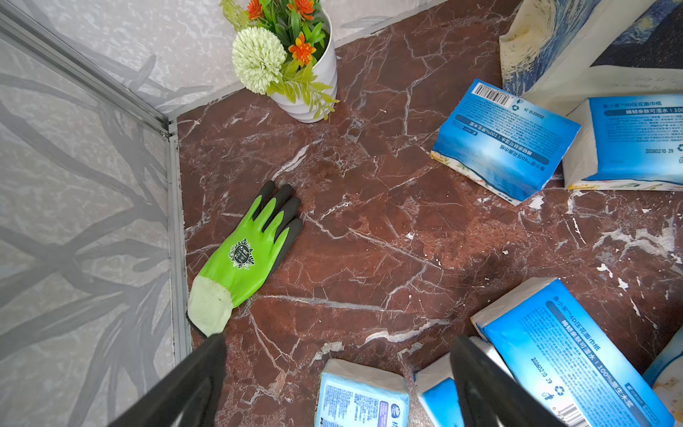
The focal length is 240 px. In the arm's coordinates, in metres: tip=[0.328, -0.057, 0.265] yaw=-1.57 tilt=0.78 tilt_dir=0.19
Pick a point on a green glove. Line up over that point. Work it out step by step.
Green glove: at (251, 251)
Where the gripper would land: (373, 306)
Gap right in the image ≈ -0.183 m
Gap up in the image ≈ 0.075 m
Image right, in the arm's axes = (cos(yaw), sin(yaw)) = (cos(-1.57), sin(-1.57)) = (0.001, -1.000)
Image up, in the arm's axes = (-sin(yaw), cos(yaw)) = (1.000, 0.001)
Move = gap right × image right + gap up × image up = -0.183 × (0.001, -1.000) + 0.075 × (1.000, 0.001) = (0.075, 0.183) m
New position = tip + move = (0.328, -0.057) + (0.075, 0.183) = (0.403, 0.126) m
Distance to move = √(0.075² + 0.183²) = 0.198 m
Lined up already (within 0.02 m)? 0.198 ≥ 0.02, so no
